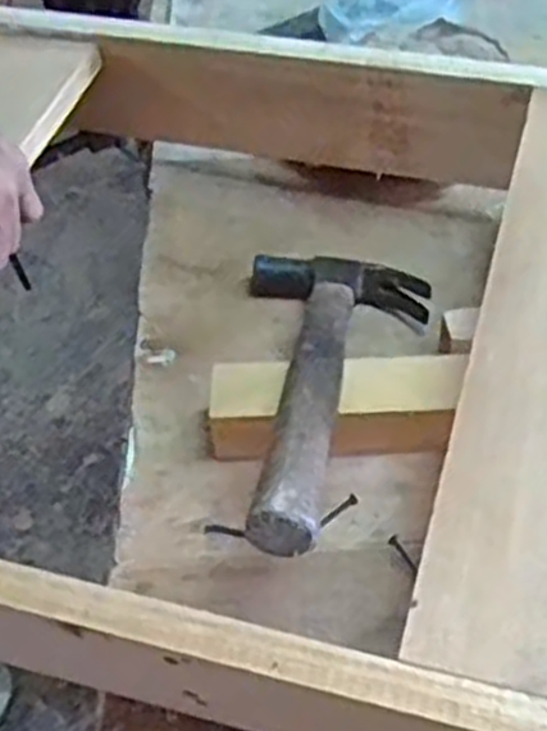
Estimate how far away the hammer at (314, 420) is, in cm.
57.9
